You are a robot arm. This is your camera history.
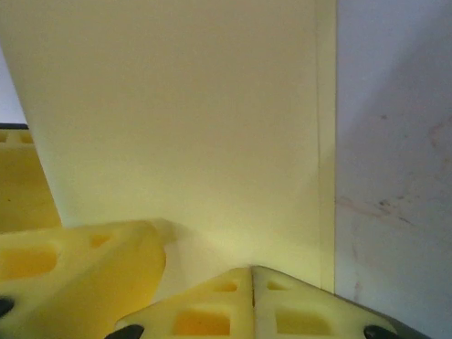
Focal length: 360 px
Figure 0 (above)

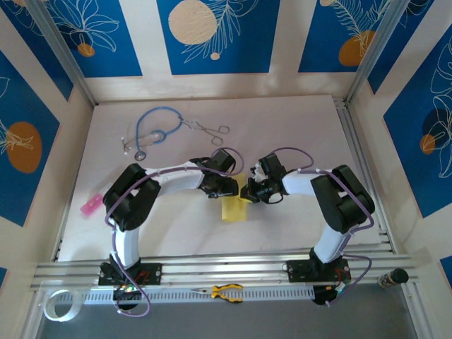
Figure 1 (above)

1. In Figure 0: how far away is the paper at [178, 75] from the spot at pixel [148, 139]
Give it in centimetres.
About 2.0 cm.
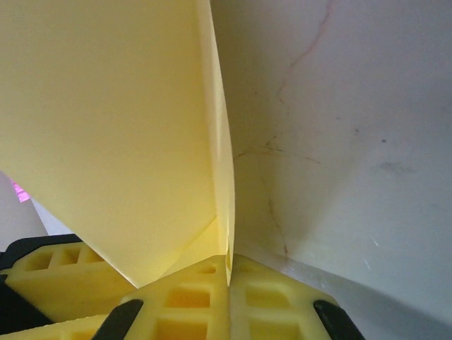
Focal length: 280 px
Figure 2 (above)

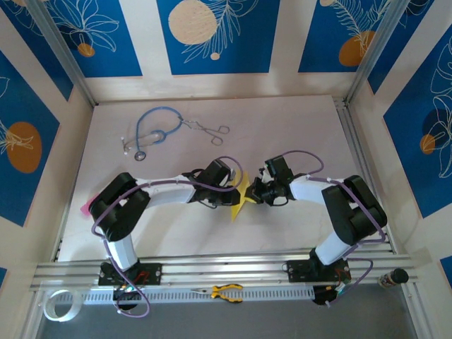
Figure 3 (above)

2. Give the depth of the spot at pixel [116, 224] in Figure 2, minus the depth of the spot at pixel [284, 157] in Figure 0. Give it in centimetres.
3.3 cm.
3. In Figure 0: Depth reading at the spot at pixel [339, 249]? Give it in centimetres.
About 6.9 cm.
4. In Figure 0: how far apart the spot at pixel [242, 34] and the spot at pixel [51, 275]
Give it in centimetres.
About 5.7 cm.
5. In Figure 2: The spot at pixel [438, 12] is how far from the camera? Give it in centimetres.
About 4.5 cm.
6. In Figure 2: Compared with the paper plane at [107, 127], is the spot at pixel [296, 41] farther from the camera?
No.
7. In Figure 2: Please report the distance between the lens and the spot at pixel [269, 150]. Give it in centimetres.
About 8.0 cm.
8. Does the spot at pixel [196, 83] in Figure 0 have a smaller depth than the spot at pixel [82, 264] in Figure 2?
Yes.
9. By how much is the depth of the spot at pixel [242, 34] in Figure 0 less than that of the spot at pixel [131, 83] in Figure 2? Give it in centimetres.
2.1 cm.
